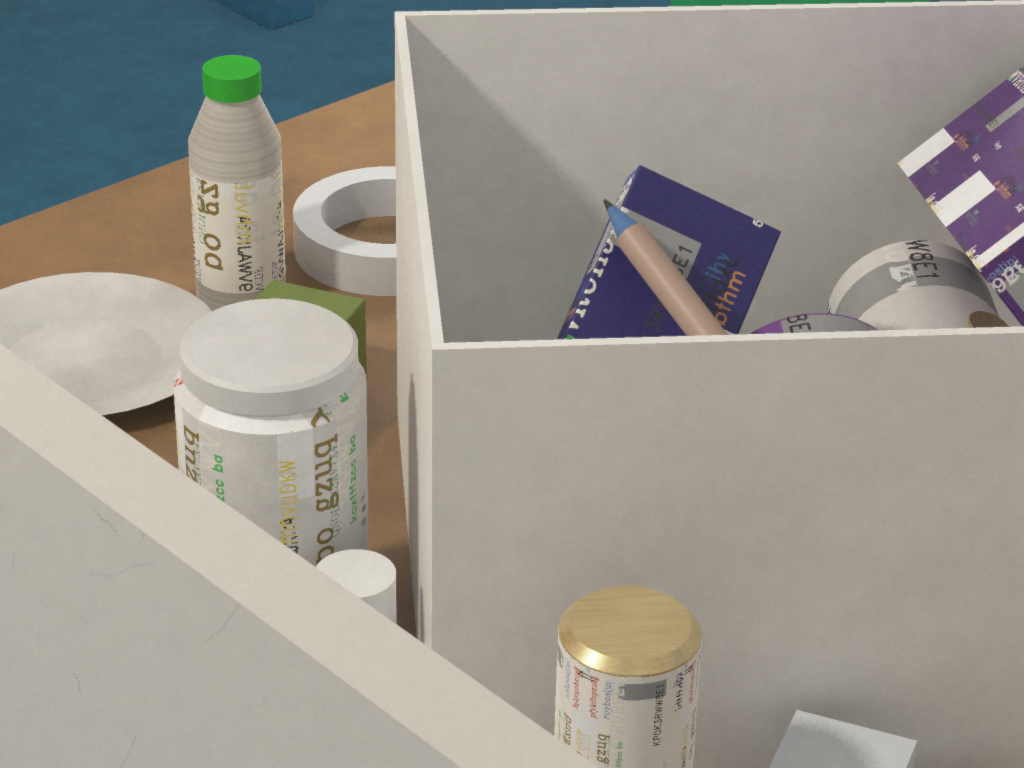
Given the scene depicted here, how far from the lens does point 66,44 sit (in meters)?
3.582

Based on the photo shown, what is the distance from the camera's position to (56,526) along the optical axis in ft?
1.984

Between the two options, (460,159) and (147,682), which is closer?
(147,682)

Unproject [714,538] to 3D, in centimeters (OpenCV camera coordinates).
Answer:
(7.9, 6.0, 102.1)

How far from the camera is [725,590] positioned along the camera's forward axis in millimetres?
1035

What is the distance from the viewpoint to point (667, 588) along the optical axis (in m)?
1.032

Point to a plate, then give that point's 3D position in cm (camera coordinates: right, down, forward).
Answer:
(101, 334), at (-21.6, -2.6, 138.5)

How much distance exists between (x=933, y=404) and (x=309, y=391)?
0.254 meters

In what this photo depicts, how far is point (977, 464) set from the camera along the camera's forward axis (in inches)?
39.86

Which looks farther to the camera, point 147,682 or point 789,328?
point 789,328

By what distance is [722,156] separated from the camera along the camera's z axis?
1267mm

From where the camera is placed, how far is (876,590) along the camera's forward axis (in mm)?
1041

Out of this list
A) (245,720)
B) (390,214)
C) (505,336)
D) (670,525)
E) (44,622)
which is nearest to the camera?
(245,720)

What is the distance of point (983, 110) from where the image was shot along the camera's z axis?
4.009 feet

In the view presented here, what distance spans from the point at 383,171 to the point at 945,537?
0.563 meters

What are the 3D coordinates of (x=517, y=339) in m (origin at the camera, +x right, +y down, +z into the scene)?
(0.003, -0.022, 1.312)

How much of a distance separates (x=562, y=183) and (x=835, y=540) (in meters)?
0.305

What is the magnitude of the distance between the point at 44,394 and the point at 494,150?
65.3cm
